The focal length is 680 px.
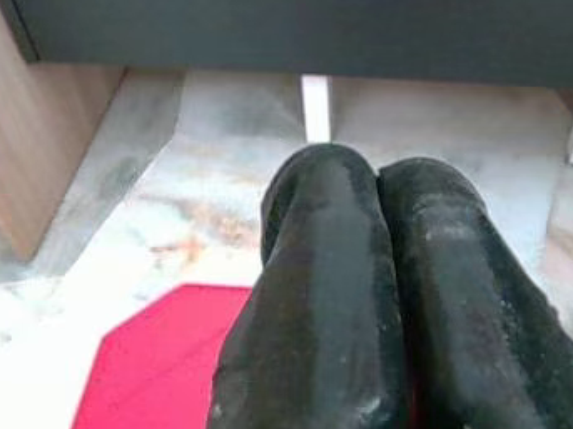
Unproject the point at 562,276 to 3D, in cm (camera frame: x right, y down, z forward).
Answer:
(36.2, 8.2, 86.4)

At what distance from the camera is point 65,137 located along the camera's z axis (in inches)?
39.11

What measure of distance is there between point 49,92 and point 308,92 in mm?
363

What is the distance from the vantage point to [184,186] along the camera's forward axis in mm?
1018

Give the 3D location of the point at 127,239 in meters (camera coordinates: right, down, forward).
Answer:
(-0.225, 0.034, 0.961)

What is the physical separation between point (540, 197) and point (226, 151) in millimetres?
485

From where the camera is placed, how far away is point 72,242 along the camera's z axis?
0.963m

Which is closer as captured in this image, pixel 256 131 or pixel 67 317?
pixel 67 317

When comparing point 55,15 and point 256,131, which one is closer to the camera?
point 55,15

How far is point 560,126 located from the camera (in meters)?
1.030

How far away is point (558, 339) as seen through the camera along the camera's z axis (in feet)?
0.201

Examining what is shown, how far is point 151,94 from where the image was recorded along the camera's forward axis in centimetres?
116.0

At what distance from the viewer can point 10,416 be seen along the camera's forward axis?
2.655 ft

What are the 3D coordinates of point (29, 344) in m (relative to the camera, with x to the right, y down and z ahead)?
(-0.322, 0.161, 0.867)

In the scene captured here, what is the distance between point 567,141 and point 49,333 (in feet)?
2.609

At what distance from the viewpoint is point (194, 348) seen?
13.49 inches

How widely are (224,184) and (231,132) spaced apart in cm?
11.5

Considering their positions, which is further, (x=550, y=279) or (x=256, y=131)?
(x=256, y=131)

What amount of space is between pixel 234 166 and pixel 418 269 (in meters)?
0.982

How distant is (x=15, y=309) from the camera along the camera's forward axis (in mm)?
901

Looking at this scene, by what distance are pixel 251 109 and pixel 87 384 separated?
825mm
